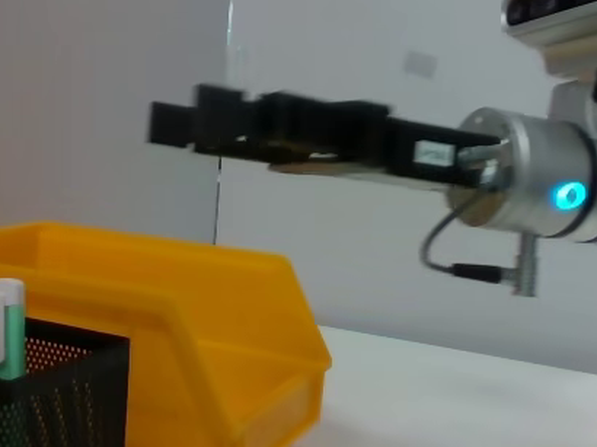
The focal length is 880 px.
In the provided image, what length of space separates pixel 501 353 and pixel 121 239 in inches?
16.97

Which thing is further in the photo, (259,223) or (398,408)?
(259,223)

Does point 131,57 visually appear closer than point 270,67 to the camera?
Yes

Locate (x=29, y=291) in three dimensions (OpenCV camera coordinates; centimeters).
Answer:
(-13.5, 3.4, 44.8)

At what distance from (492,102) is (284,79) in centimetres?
20.6

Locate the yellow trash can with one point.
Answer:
[200,353]

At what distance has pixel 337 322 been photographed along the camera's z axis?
2.944 feet

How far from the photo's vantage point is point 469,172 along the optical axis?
15.39 inches

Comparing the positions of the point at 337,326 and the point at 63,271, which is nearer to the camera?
the point at 63,271

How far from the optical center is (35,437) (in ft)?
1.081

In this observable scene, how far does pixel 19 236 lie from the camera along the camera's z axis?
57.8 centimetres

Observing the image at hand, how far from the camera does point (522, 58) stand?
0.816 metres

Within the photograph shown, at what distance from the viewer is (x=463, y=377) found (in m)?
0.733

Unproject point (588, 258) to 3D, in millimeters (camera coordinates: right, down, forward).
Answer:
(268, 32, 820)

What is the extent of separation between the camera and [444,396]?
68.3 centimetres

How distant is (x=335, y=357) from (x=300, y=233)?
0.172 meters

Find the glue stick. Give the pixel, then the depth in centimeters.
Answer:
(6, 332), 38.7 centimeters

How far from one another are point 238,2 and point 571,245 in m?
0.401

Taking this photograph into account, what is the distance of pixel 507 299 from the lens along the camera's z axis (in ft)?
2.773
